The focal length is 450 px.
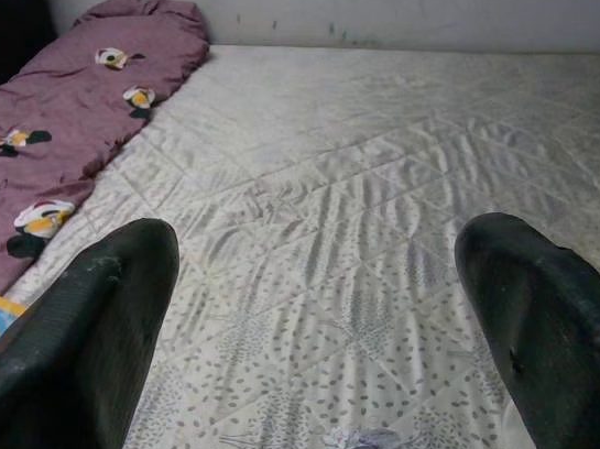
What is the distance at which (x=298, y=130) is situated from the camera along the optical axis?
0.975 metres

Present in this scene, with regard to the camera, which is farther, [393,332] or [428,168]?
[428,168]

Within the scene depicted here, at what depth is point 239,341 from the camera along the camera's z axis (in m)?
0.545

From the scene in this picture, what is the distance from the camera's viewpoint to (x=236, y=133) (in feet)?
3.179

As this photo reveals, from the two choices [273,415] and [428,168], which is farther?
[428,168]

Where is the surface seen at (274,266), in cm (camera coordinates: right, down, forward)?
(-3.7, 6.1, 64.6)

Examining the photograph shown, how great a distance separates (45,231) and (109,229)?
9.8 cm

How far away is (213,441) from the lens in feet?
1.482

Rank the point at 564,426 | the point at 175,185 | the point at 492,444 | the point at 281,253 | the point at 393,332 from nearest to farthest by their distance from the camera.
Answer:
the point at 564,426
the point at 492,444
the point at 393,332
the point at 281,253
the point at 175,185

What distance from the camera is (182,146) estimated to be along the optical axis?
0.932 m

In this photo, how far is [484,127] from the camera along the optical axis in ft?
3.187

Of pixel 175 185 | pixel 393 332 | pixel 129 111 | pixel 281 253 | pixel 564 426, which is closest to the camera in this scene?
pixel 564 426

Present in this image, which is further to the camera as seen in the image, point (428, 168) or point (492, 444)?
point (428, 168)

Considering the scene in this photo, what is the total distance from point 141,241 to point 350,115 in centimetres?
99.0

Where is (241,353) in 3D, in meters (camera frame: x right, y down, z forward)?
(-0.070, 0.153, 0.532)

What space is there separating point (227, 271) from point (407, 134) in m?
0.523

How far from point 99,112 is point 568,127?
1044 mm

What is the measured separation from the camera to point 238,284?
620 millimetres

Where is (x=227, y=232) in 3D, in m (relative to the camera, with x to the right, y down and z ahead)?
(-0.116, 0.013, 0.710)

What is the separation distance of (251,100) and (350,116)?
0.256 m

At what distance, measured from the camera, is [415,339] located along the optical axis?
54.4 centimetres

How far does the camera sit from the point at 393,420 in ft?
1.526

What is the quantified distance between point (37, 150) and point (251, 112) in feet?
1.515
